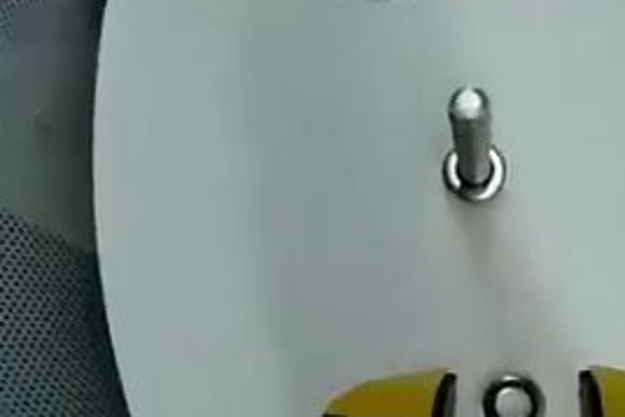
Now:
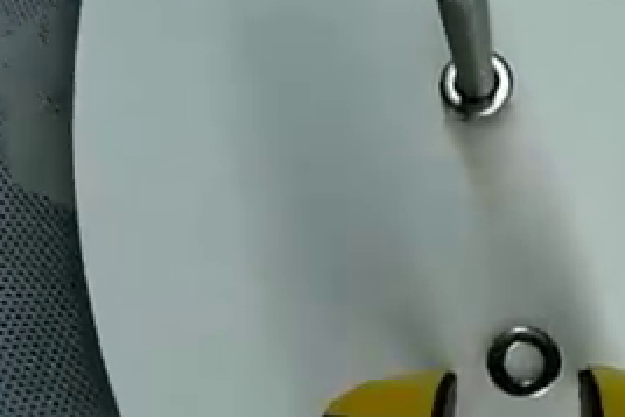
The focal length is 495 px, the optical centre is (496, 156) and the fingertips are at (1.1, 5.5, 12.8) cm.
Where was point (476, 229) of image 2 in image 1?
[471, 292]
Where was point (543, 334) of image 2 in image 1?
[531, 383]
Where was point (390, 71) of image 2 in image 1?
[393, 152]
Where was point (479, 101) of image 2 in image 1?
[476, 186]
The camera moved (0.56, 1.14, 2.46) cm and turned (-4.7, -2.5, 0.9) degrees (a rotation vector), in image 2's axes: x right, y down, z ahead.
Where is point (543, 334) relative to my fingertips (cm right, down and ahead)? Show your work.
Same point in image 1: (531, 383)
Lens distortion: significant, but it mostly cancels in the depth
Without the rotation = (531, 383) rotated by (4.7, 2.5, -0.9) degrees = (554, 336)
Disparity in x = 554 - 543 = 11 px
Pixels from centre = 554 - 496 = 58 px
Depth = (focal length * move right - pixels from centre * move ahead) / disparity = (495 * 0.56 - 58 * 2.46) / 11 = (277.2 - 142.68) / 11 = 134.52 / 11 = 12.2 cm
Right of the camera: about 1.2 cm
Down from the camera: about 4.6 cm
Offset = (right, down, depth) - fingertips = (1.2, 4.6, 12.2) - (1.1, 5.5, 12.8) = (0.1, -0.9, -0.6) cm
If I closed now, would that point be between the fingertips? yes
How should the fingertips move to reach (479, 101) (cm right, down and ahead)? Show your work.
Same point in image 1: (476, 186)
Lens distortion: small
Without the rotation = (476, 186) rotated by (4.7, 2.5, -0.9) degrees = (498, 145)
Disparity in y = 145 - 101 = 44 px
Pixels from centre = 145 - 156 = -11 px
Depth = (focal length * move down - pixels from centre * move ahead) / disparity = (495 * 1.14 - (-11) * 2.46) / 44 = (564.3 - (-27.06)) / 44 = 591.36 / 44 = 13.4 cm
Right of the camera = (x - centre x) * depth / focal length = (479 - 496) * 13.4 / 495 = -0.5 cm
Down from the camera = (y - centre y) * depth / focal length = (101 - 156) * 13.4 / 495 = -1.5 cm
Offset = (right, down, depth) - fingertips = (-0.5, -1.5, 13.4) - (1.1, 5.5, 12.8) = (-1.6, -7.0, 0.6) cm
If I closed now, would that point be between the fingertips? no
